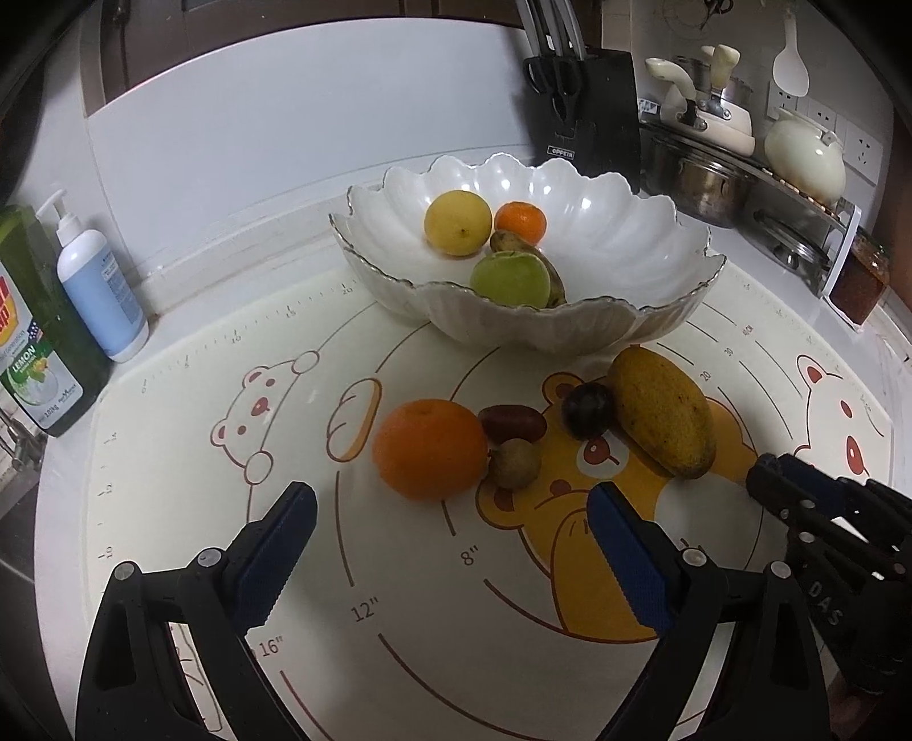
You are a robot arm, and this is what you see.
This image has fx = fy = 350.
- Which way in the image should the red date be dragged so it ends up nearer the mango, left or right?
- Right
- Would light from a torch held at the mandarin @ (520, 221) have to travel left or right across the picture to reach the mango?
- Right
- Pulled directly away from the camera, would the lemon lead the way ahead of the mango?
- Yes
- Pulling the white scalloped bowl @ (627, 251) toward the side edge of the photo it's farthest from: left or right?
- Left
